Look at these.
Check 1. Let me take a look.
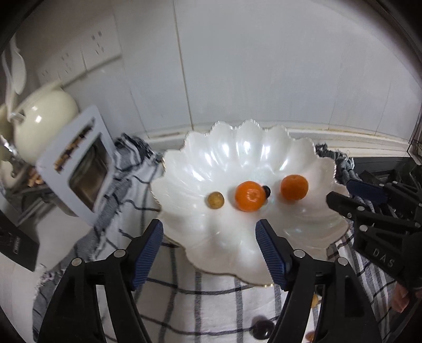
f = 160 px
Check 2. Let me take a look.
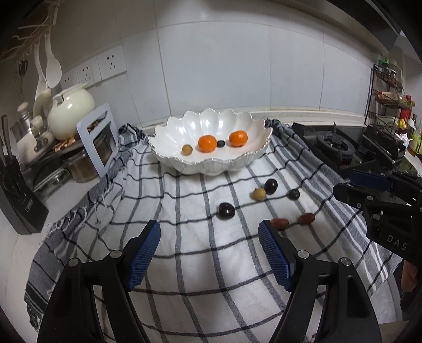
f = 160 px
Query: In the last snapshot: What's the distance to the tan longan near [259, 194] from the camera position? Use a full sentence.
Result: Looking through the camera, the tan longan near [259, 194] is about 0.266 metres away.
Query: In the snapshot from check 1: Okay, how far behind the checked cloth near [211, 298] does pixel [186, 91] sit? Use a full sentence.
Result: The depth offset of pixel [186, 91] relative to the checked cloth near [211, 298] is 0.107 metres.
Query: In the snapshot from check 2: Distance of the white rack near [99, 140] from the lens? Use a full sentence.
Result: The distance between the lens and the white rack near [99, 140] is 0.358 metres.
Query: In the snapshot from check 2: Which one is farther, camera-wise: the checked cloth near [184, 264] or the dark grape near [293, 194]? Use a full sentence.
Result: Of the checked cloth near [184, 264] and the dark grape near [293, 194], the more remote from the camera is the dark grape.
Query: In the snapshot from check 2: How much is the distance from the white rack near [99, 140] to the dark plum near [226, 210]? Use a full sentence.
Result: From the white rack near [99, 140] to the dark plum near [226, 210] it is 0.377 metres.
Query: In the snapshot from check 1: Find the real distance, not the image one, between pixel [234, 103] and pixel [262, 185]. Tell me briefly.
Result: The Euclidean distance from pixel [234, 103] to pixel [262, 185] measures 0.166 metres.
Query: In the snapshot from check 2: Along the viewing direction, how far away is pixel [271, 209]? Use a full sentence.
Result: From where the picture was taken, pixel [271, 209] is about 0.259 metres away.
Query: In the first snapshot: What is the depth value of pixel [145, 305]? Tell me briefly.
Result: Pixel [145, 305] is at a depth of 0.158 metres.
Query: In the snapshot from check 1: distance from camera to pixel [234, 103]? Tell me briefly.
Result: From the lens, pixel [234, 103] is about 0.294 metres away.
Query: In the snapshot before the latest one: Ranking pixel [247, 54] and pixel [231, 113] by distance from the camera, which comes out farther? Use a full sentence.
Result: Comparing how far pixel [247, 54] and pixel [231, 113] are from the camera, the farther is pixel [231, 113].
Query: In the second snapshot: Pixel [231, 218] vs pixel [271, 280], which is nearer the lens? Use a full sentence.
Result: Of pixel [231, 218] and pixel [271, 280], nearest the camera position is pixel [271, 280].
